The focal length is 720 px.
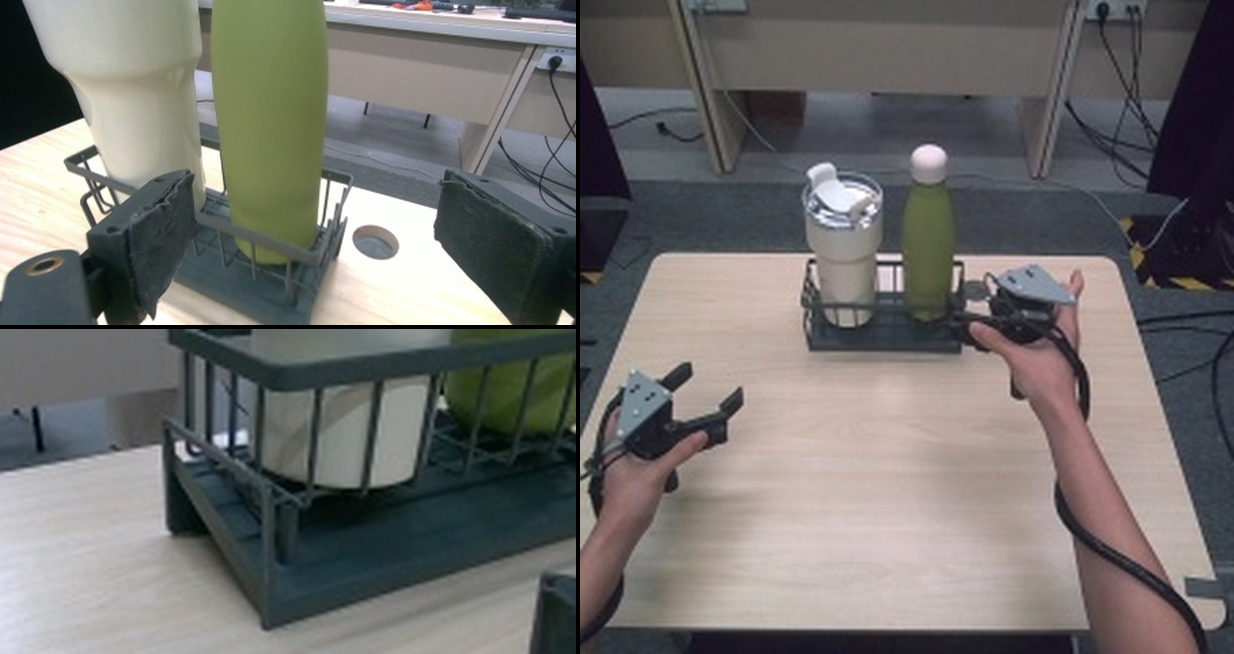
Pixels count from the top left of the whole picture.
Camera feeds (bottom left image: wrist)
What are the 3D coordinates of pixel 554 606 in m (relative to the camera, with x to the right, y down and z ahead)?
(0.034, 0.015, 0.096)

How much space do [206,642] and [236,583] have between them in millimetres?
47

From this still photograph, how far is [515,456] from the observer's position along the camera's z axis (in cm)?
39.3

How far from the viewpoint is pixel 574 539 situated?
37.3 cm

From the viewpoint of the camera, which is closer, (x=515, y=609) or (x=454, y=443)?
(x=515, y=609)

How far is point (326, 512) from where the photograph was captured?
327 millimetres

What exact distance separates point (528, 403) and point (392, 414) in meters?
0.093

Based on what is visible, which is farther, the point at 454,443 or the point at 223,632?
the point at 454,443

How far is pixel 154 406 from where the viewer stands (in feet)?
6.251

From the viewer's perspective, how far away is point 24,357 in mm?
1501

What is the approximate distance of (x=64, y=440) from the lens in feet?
7.574

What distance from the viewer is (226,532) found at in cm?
30.4

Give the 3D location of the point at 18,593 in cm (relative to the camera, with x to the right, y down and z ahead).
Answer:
(-11.6, 4.3, 29.4)

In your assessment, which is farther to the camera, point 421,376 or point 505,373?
point 505,373

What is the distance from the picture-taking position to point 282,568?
0.293m

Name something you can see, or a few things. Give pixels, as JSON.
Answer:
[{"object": "basket", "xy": [418, 476]}]

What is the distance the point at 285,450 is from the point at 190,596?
0.244 feet

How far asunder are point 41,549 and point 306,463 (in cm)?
13.7
